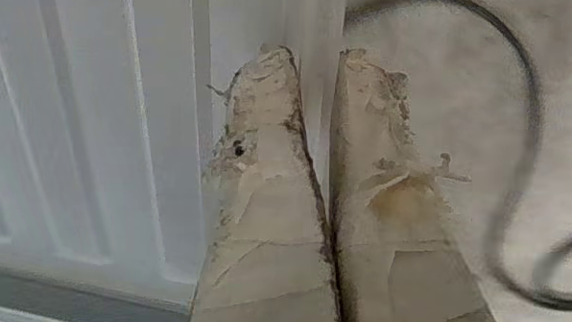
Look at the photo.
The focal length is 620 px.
Could you tell me how far apart point (445, 93) and point (402, 17) really are (cm)?
~7.1 centimetres
camera-to-point (538, 311) minus camera-to-point (565, 68) (cm)?
~15.6 centimetres
What's the distance to point (445, 93) from the camera position (cm)?
~45.3 centimetres
